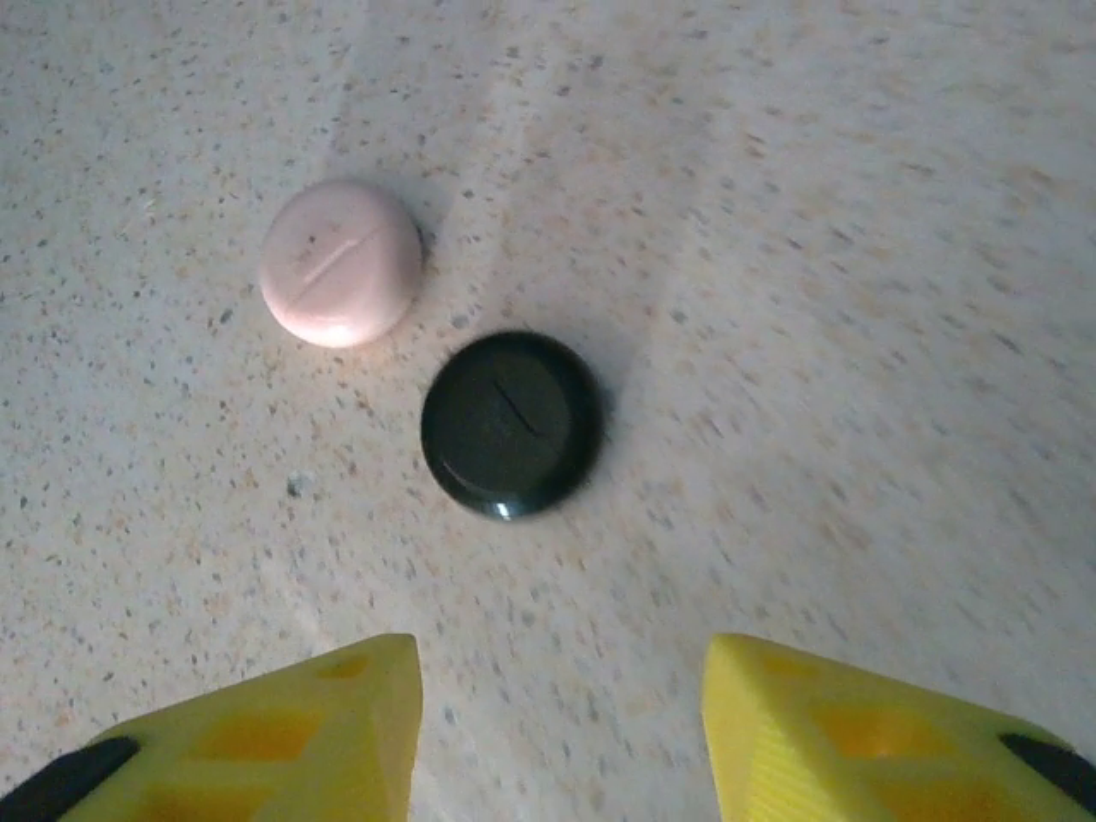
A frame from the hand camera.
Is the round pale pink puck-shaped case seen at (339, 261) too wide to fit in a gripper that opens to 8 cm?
No.
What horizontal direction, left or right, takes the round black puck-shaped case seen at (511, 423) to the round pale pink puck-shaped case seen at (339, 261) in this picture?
Left.
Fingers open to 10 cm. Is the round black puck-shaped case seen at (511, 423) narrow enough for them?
Yes.
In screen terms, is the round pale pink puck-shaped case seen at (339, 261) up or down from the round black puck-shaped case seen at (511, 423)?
Up.
